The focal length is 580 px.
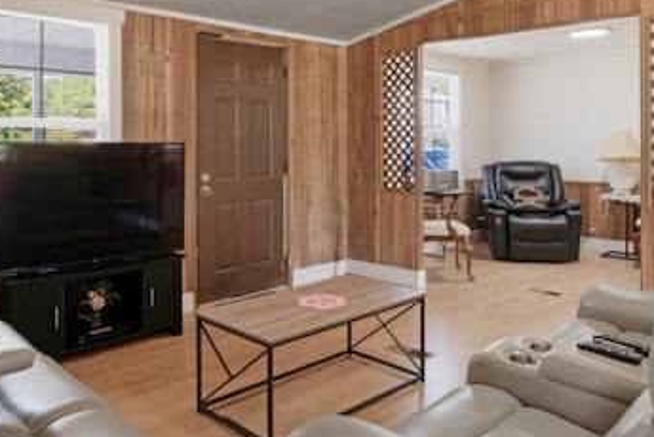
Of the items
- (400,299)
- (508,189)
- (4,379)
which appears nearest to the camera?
(4,379)

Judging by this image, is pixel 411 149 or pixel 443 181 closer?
pixel 411 149

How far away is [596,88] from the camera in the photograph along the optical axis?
7.09 meters

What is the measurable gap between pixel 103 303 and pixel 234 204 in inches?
56.4

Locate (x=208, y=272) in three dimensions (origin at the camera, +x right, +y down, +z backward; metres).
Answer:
(-0.94, 0.41, -4.58)

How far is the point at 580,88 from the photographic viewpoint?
23.7ft

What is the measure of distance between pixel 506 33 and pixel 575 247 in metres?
2.86

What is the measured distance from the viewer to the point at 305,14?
4487 millimetres

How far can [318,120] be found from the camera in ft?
17.3

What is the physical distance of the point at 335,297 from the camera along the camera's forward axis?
309 cm

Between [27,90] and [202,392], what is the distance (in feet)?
7.12

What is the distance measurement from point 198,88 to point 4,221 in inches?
68.2

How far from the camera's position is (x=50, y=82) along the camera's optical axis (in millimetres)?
3622

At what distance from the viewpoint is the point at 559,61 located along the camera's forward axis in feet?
24.1

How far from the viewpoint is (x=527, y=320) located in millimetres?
4321

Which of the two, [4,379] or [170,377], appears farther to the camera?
[170,377]

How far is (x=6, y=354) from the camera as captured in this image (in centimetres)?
158

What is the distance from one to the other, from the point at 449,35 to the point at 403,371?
2825mm

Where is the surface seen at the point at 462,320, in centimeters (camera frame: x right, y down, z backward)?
(97, 71, -431)

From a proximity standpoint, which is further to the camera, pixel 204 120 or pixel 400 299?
pixel 204 120

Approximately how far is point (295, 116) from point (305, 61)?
0.51 meters

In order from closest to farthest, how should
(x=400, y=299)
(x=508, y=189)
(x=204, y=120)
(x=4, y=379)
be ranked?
(x=4, y=379)
(x=400, y=299)
(x=204, y=120)
(x=508, y=189)

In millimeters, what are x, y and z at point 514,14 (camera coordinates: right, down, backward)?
(1438, -1581, -4332)
